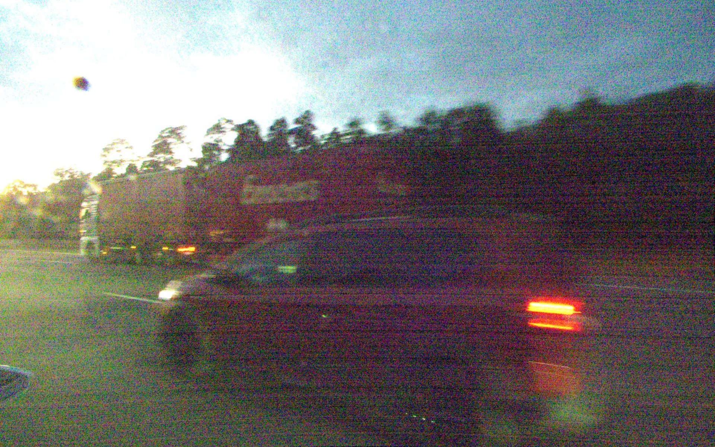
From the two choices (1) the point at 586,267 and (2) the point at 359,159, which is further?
(2) the point at 359,159

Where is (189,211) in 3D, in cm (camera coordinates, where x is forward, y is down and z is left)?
(1483, -73, 684)

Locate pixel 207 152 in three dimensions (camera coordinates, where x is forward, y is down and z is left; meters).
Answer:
(74.16, -15.08, 30.45)

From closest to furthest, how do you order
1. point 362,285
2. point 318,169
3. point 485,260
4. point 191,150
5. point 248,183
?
1. point 485,260
2. point 362,285
3. point 318,169
4. point 248,183
5. point 191,150

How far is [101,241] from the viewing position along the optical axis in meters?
19.3

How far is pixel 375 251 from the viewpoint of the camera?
288 cm

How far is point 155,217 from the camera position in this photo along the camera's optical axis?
634 inches

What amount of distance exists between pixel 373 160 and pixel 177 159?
6924 centimetres

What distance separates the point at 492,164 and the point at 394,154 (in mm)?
26971

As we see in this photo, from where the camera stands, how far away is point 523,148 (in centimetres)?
3344

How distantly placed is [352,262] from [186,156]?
7392 cm

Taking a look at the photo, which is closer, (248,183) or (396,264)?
(396,264)

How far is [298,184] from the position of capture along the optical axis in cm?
1173

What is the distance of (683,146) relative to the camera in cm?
2911

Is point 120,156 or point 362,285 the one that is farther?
point 120,156

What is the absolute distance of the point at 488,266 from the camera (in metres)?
2.40

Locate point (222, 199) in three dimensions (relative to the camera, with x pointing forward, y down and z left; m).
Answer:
(15.07, -1.23, 5.58)

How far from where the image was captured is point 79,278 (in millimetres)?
11948

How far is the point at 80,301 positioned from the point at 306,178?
21.2 ft

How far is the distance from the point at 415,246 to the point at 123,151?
279 ft

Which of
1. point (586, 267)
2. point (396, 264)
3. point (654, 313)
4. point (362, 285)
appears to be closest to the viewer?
point (586, 267)

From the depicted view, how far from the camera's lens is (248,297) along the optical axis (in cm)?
335

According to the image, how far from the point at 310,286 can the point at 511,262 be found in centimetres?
149
